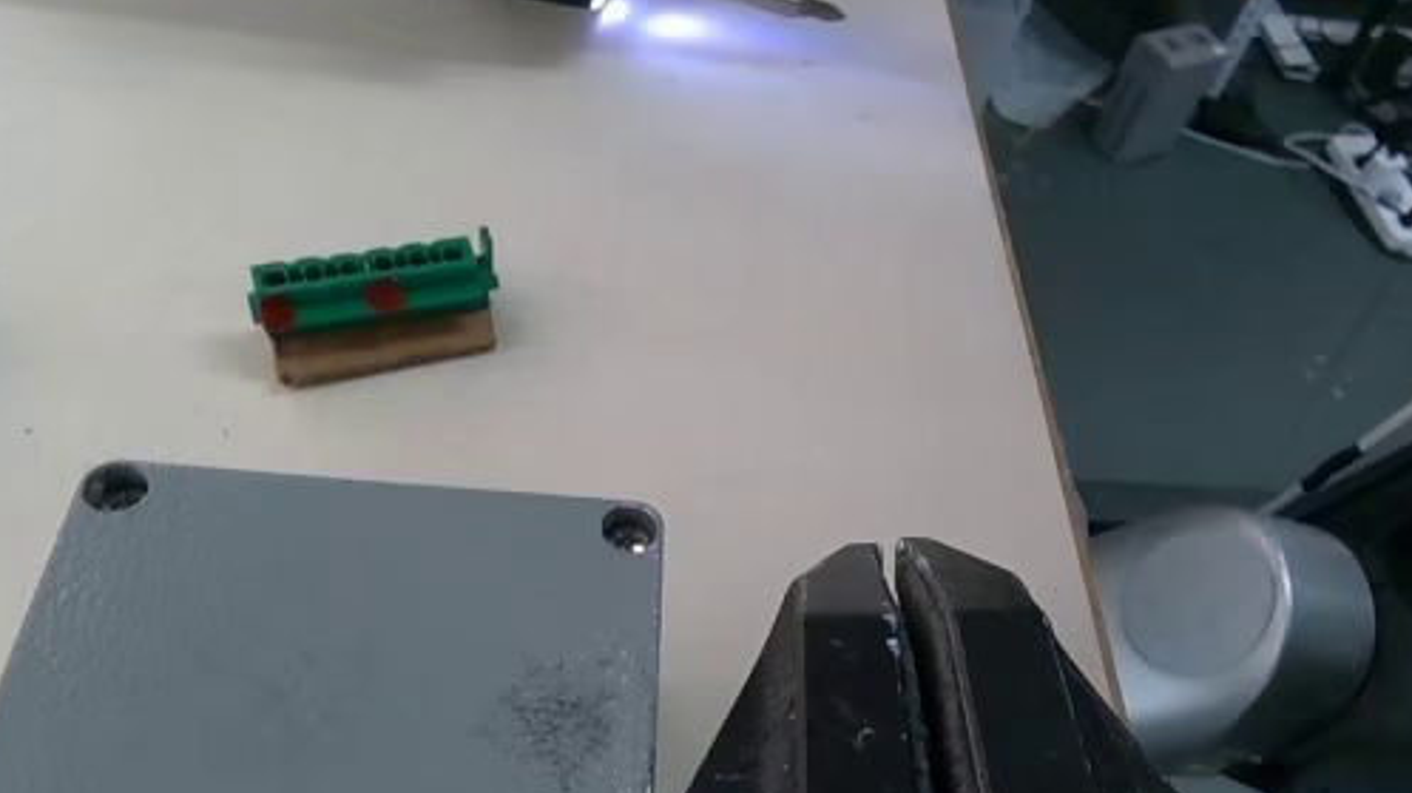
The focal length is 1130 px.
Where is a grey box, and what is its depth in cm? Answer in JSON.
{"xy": [1171, 63], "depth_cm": 133.2}
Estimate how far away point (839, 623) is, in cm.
7.7
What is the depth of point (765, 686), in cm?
7.6
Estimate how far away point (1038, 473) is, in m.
0.251
